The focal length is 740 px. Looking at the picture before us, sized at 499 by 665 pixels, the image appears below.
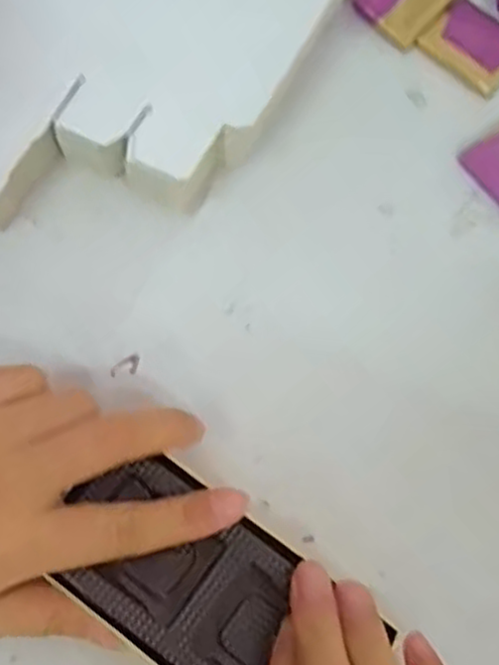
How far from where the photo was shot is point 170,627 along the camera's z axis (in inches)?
9.31

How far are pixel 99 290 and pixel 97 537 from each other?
0.108 m

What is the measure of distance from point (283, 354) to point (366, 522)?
0.239 feet

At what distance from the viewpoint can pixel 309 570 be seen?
23.5 cm

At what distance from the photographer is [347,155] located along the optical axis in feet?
1.052

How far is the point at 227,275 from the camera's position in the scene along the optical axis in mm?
303

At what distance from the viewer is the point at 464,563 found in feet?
0.892

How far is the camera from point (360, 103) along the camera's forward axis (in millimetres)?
329

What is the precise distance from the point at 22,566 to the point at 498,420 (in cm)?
18.7

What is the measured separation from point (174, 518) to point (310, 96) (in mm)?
188

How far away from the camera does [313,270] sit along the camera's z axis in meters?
0.308

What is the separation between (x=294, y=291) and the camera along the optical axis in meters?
0.305

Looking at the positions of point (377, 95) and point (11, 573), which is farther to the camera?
point (377, 95)

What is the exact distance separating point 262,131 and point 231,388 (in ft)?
0.354

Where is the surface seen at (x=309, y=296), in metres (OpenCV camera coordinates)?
(0.024, -0.014, 0.306)

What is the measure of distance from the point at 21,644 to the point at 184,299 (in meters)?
0.144

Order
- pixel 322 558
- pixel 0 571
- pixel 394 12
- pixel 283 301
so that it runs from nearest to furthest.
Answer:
1. pixel 0 571
2. pixel 322 558
3. pixel 283 301
4. pixel 394 12

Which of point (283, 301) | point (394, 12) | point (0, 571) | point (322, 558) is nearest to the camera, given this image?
point (0, 571)

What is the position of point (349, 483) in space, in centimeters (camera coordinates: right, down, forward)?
(3.8, 5.9, 28.3)

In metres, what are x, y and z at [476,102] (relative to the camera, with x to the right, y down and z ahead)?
(0.096, -0.096, 0.335)

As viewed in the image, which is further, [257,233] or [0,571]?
[257,233]

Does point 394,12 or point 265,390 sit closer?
point 265,390

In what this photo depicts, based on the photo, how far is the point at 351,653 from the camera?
22.0cm
